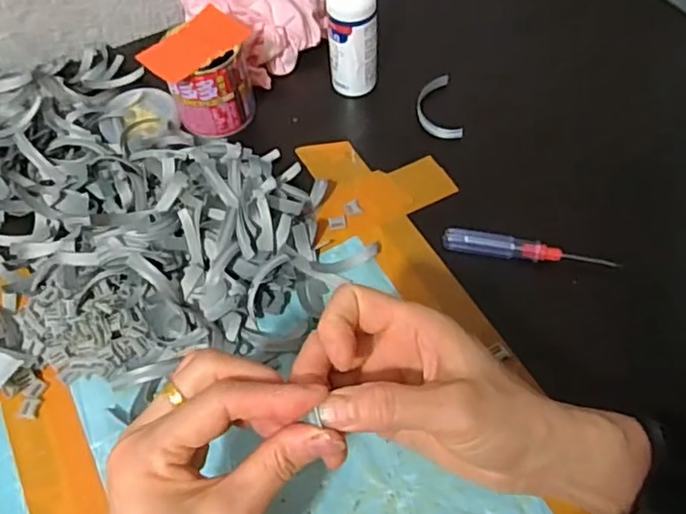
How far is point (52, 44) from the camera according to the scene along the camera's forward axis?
1.857 ft

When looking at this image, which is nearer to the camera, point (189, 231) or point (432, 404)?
point (432, 404)

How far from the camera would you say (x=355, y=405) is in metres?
0.27

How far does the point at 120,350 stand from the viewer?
1.334ft

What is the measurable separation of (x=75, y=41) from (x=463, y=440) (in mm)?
517

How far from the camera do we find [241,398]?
25.9 centimetres

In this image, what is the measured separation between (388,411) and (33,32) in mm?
490

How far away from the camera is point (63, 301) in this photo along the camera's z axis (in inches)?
16.58

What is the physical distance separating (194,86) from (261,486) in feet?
1.06

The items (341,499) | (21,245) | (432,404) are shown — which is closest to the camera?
(432,404)

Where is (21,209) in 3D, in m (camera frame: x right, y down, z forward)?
(-0.242, -0.036, 0.463)

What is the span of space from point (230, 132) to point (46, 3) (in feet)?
0.67

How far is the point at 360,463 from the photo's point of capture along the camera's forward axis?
369 millimetres

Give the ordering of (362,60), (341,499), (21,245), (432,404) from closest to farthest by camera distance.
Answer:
(432,404) < (341,499) < (21,245) < (362,60)

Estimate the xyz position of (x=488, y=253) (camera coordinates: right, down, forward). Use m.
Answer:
(0.104, -0.003, 0.440)

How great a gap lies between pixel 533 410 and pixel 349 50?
0.33 m

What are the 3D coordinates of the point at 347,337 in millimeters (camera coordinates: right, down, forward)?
(2, 36, 280)

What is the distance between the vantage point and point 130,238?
432 millimetres

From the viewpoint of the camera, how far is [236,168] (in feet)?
1.52

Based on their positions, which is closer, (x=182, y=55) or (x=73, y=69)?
(x=182, y=55)

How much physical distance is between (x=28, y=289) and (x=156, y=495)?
25.8 cm

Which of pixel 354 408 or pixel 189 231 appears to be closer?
pixel 354 408

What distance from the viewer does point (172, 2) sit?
0.59 meters
